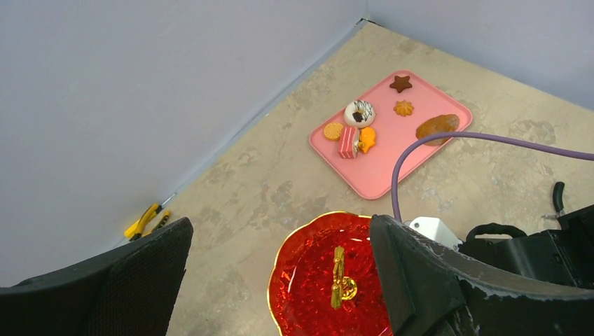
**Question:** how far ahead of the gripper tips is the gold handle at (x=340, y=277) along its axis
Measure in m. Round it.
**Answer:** 0.05

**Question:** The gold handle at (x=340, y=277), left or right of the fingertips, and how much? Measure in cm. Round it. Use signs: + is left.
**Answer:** -5

